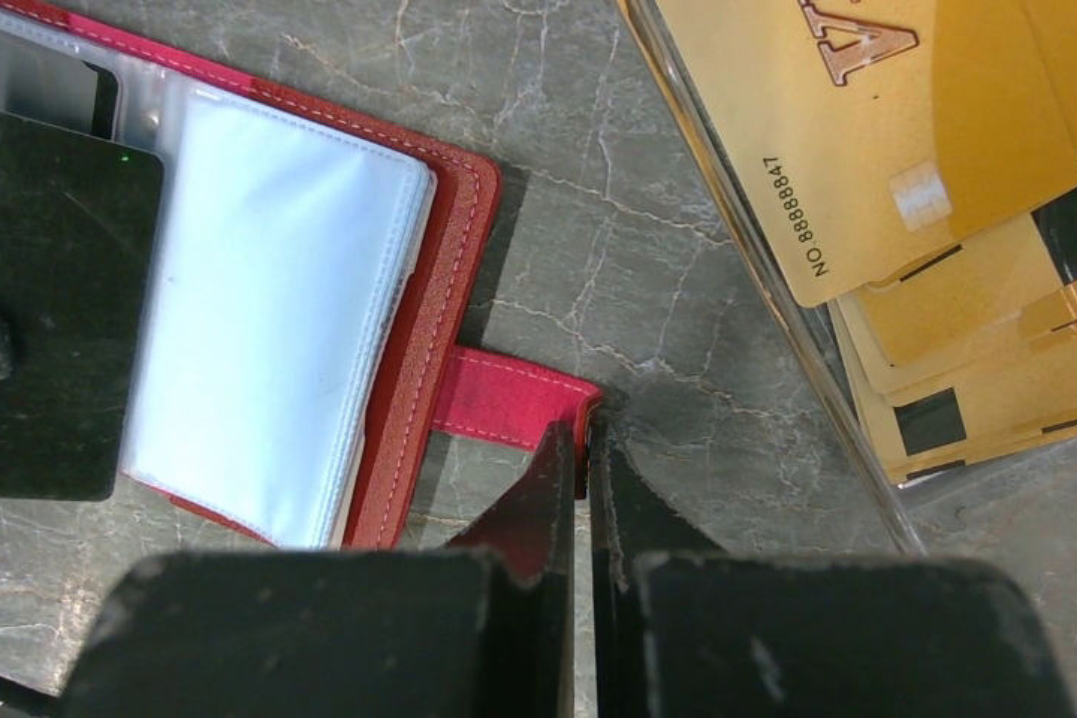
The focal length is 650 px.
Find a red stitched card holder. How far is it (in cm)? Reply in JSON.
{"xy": [470, 392], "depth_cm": 15.1}
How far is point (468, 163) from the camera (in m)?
0.14
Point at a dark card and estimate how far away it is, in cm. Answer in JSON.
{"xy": [60, 190], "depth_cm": 13.5}
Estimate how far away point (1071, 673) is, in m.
0.16
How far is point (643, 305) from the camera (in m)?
0.14
